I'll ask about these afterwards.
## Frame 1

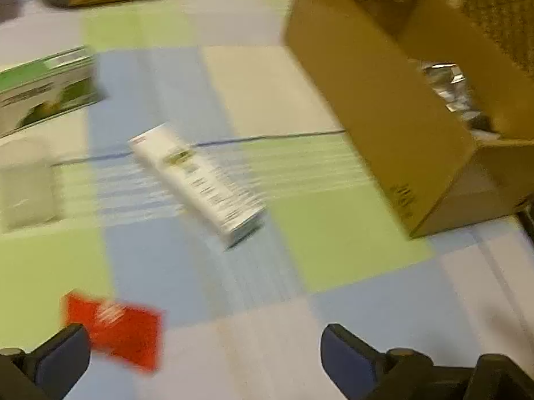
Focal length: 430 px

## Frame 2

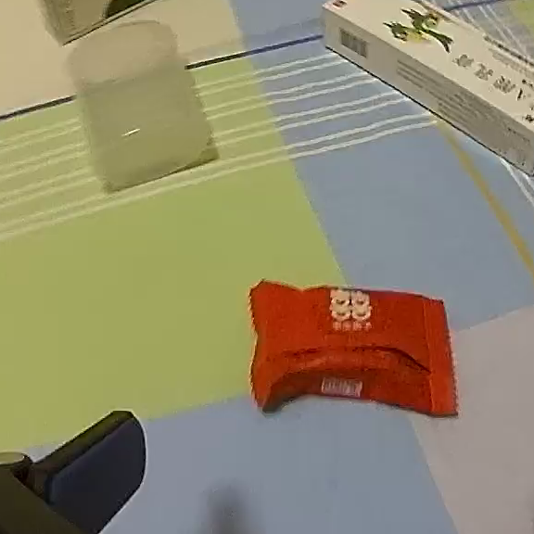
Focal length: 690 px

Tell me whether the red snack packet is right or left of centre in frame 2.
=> Right
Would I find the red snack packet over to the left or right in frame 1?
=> Left
